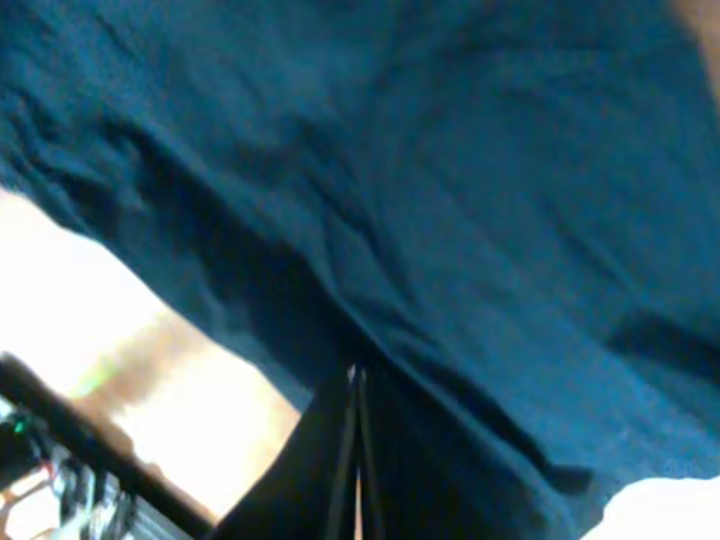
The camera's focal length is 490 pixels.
Question: Estimate how far from the lens point (641, 293) is. (Unit: cm) Reply in plain English.
Answer: Point (641, 293) sits 23.0 cm from the camera.

Question: Distance between point (641, 293) and point (510, 81) please
(Unit: cm) Reply in plain English.
Answer: A string stretched from point (641, 293) to point (510, 81) would measure 11.7 cm.

Question: Of point (588, 33) and point (378, 332), which is a longer way from the camera? Reply in plain English.
Answer: Seen from the camera, of point (588, 33) and point (378, 332) the further one is point (378, 332).

Question: Point (602, 249) — depth? (Unit: cm) Reply in plain English.
Answer: Seen from the camera, point (602, 249) lies at a depth of 23.1 cm.

Question: Determine whether point (146, 194) or point (510, 81) is closer to the camera. Reply in plain English.
Answer: Of point (510, 81) and point (146, 194), the one nearer the lens is point (510, 81).

